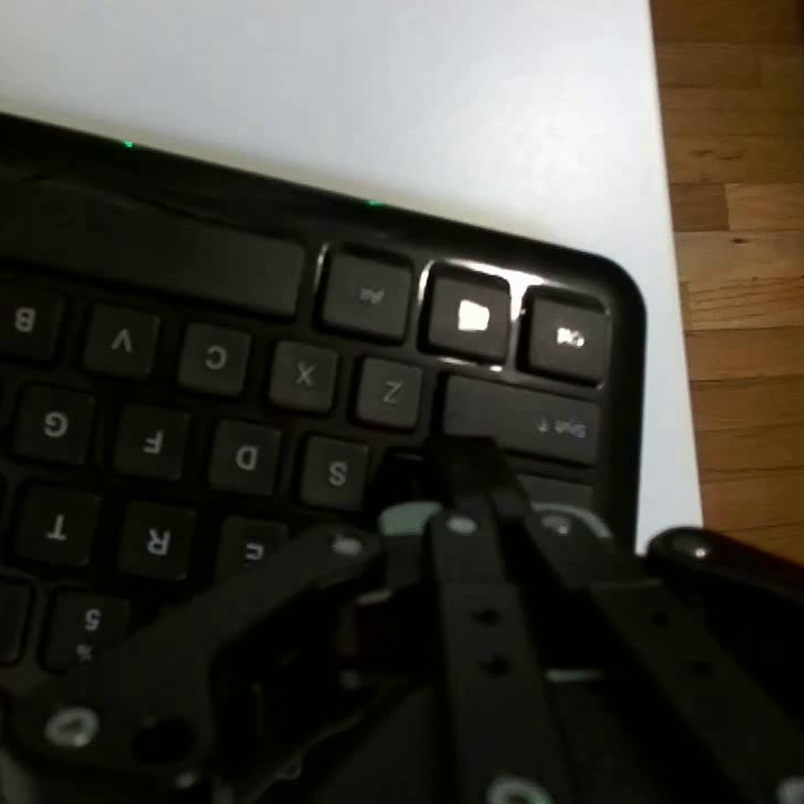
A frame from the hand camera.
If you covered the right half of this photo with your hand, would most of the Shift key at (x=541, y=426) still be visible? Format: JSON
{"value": "no"}
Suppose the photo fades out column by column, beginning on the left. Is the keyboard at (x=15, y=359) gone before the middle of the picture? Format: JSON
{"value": "yes"}
